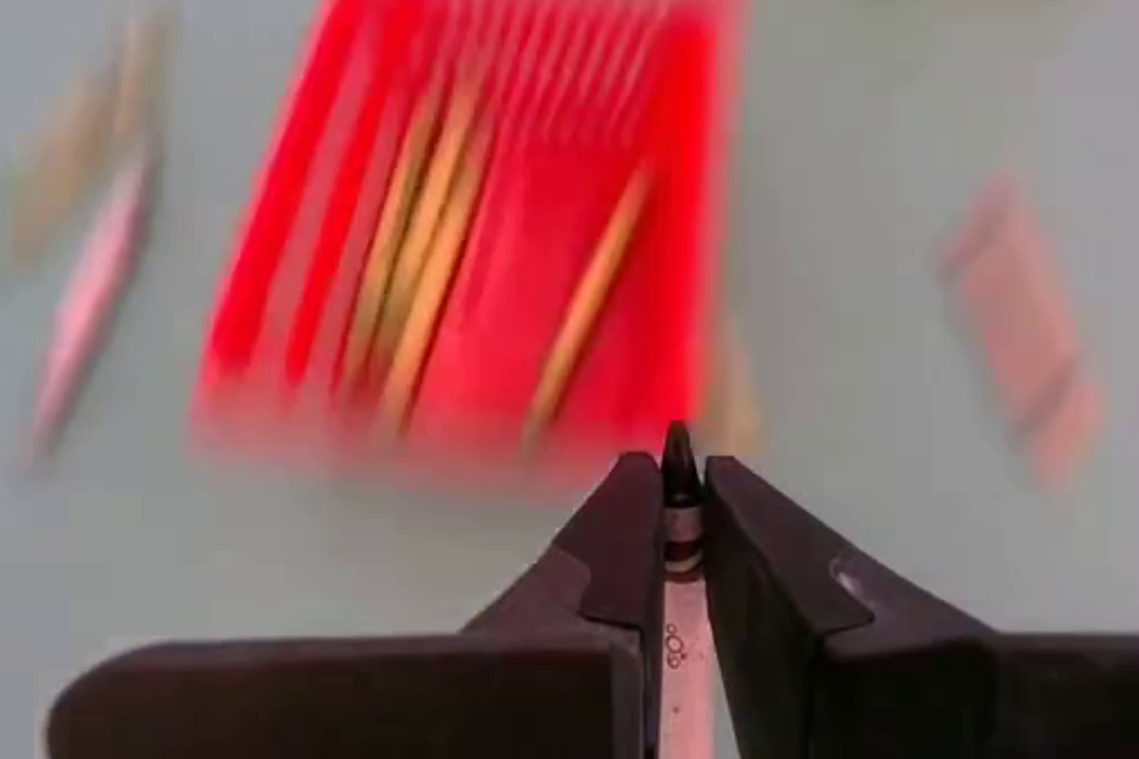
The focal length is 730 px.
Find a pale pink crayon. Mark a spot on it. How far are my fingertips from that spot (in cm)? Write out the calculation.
Where the fingertips would meet: pixel (683, 491), depth ≈ 11.0 cm
Pale pink crayon: pixel (106, 257), depth ≈ 24.7 cm
Ahead = object depth − fingertip depth = 24.7 − 11.0 = 13.7 cm
Right of the fingertips ≈ -18.5 cm
Down from the fingertips ≈ -5.6 cm
Total distance = √(ahead² + right² + down²) = √(13.7² + (-18.5)² + (-5.6)²) = 23.7 cm
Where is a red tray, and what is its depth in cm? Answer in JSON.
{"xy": [600, 46], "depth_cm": 24.0}
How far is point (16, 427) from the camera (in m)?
0.234
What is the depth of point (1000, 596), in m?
0.225
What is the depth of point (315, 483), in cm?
23.1
